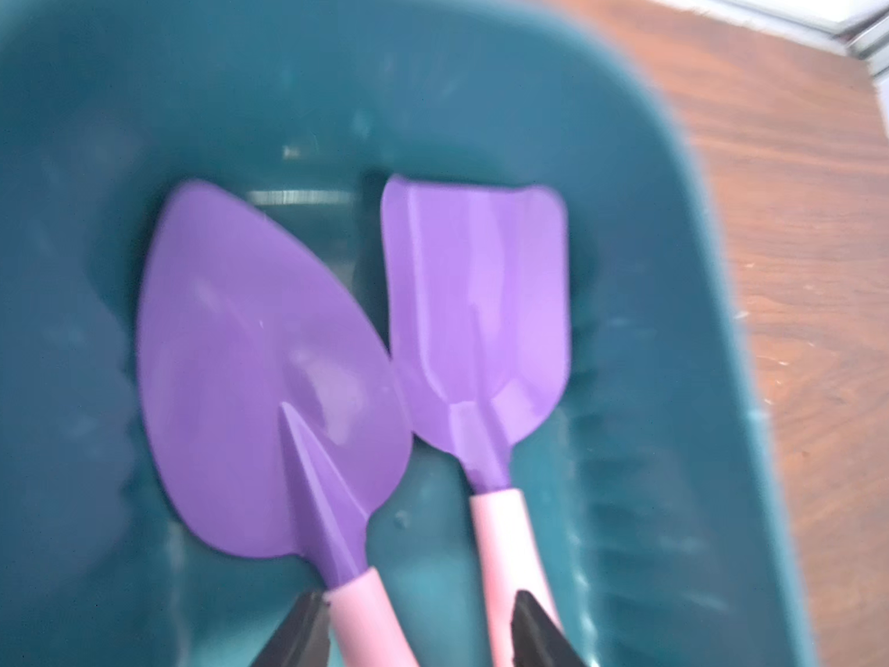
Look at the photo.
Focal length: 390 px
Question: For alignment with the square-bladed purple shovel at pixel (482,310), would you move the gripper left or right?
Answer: Right.

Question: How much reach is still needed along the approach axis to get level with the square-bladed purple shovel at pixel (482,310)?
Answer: 6.4 cm.

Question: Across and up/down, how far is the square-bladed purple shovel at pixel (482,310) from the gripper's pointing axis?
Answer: Right: 2.4 cm, up: 4.5 cm.

